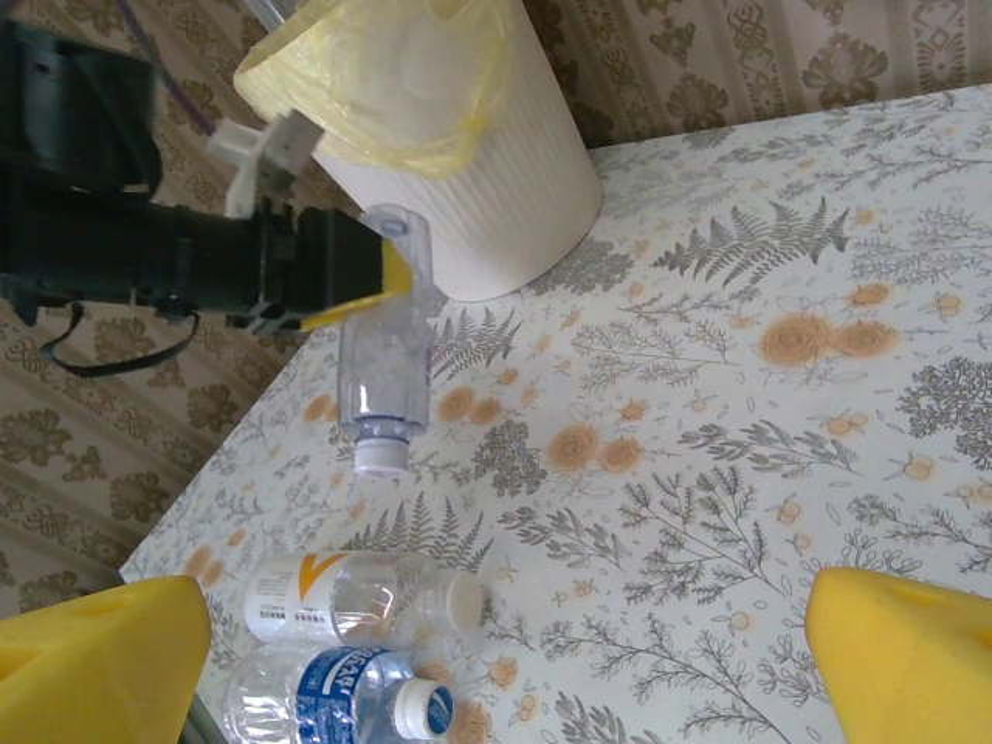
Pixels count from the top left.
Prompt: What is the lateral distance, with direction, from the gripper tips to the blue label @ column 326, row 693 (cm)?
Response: left: 10.2 cm

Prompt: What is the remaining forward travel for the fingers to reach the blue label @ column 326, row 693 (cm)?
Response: roughly 17.0 cm

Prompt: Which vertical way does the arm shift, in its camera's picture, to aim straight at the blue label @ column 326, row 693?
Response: down

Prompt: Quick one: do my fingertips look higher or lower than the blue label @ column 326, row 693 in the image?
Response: higher

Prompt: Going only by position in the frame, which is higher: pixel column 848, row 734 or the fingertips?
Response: the fingertips

